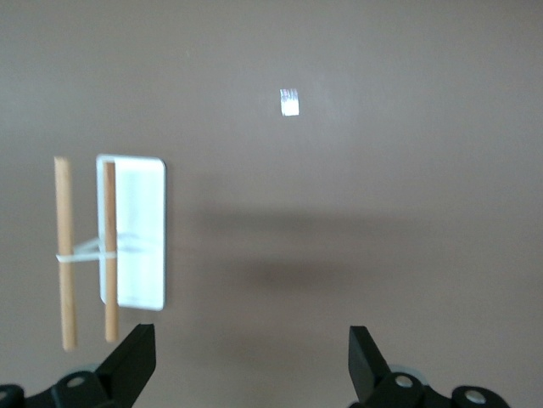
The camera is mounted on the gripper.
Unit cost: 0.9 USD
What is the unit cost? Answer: 0.9 USD
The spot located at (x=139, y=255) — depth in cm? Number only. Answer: 51.9
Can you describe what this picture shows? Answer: Two black gripper fingers reach in from the bottom over a plain grey-brown surface, with a pale rounded panel and two upright wooden rods joined by a white bracket on the left, and a small white patch near the top.
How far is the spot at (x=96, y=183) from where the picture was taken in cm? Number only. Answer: 51.0
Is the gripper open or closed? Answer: The gripper is open, with a wide gap between its two black fingers.
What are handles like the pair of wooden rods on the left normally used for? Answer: Handles like these are normally used for gripping something by hand.
